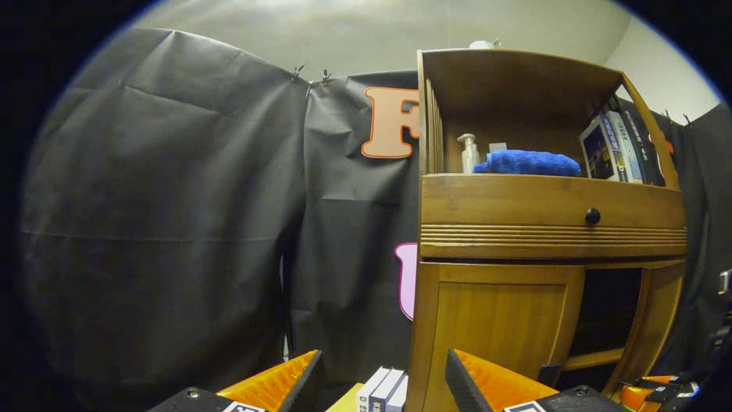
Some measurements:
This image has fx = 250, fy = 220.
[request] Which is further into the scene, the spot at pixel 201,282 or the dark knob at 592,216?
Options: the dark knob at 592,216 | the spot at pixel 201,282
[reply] the spot at pixel 201,282
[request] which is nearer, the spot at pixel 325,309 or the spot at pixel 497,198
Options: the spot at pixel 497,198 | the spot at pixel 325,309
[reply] the spot at pixel 497,198
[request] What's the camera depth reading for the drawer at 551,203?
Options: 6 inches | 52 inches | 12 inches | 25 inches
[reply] 12 inches
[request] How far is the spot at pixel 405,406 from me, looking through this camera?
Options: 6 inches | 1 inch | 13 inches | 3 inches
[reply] 13 inches
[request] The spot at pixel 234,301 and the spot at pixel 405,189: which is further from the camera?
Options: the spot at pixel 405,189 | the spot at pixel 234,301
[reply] the spot at pixel 405,189
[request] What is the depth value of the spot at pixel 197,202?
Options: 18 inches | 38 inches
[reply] 18 inches
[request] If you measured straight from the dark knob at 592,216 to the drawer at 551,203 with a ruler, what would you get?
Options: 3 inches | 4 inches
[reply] 3 inches
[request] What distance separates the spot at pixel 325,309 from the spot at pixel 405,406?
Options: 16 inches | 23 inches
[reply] 16 inches
